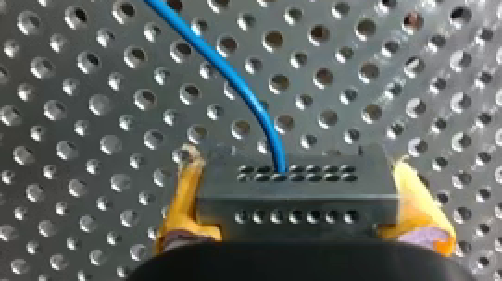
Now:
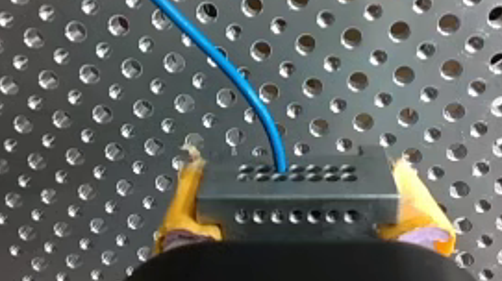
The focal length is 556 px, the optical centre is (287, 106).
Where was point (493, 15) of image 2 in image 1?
[362, 25]
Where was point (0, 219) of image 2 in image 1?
out of view
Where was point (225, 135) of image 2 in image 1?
[99, 143]
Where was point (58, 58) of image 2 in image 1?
out of view
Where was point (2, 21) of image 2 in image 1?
out of view
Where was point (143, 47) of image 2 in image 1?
[9, 50]
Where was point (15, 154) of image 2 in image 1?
out of view
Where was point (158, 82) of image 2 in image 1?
[27, 87]
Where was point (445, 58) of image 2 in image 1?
[317, 66]
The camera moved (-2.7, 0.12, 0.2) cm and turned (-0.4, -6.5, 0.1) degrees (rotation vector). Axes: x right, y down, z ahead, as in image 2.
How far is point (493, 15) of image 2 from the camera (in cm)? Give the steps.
Same point in image 1: (362, 25)
Lens distortion: small
Corrected for the turn = (362, 25) rotated by (0.4, 6.5, -0.1) degrees = (427, 19)
Parallax in x = 427 - 493 = -66 px
Pixels from centre = 427 - 287 = 140 px
Depth = (focal length · move right - pixels from centre · move ahead) / parallax = (556 · (-2.7) - 140 · 0.2) / (-66) = (-1501.2 - 28) / (-66) = -1529.2 / (-66) = 23.2 cm
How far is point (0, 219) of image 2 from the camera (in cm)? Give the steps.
Same point in image 1: out of view, so can't triangulate
Depth ≈ 29.3 cm
